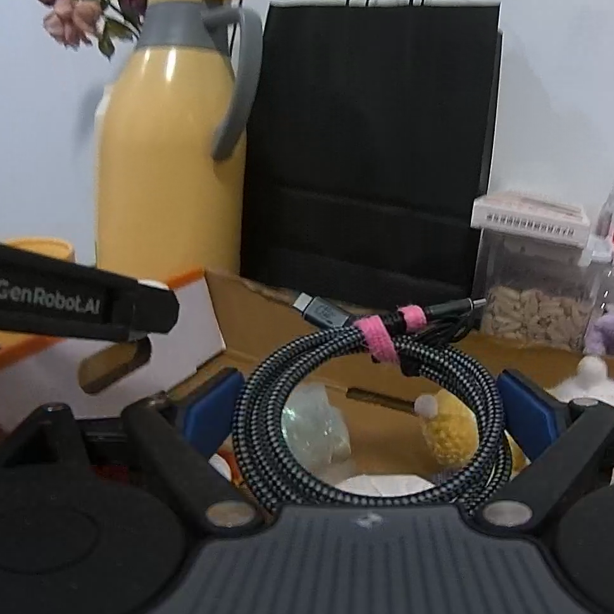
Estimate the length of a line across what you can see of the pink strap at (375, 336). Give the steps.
Physical size: about 1.7 cm
Endpoints: (365, 317), (390, 362)
Apparent size = sqrt((390 - 365)^2 + (362 - 317)^2) = 51 px
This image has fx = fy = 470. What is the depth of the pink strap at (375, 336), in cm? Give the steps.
Distance from the camera = focal length * physical size / apparent size = 470 * 1.7 / 51 = 15.7 cm
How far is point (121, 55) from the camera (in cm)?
64.4
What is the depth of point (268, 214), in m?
0.492
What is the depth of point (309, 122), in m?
0.464
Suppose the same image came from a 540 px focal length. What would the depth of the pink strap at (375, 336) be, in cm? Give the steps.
Distance from the camera = focal length * physical size / apparent size = 540 * 1.7 / 51 = 18.0 cm
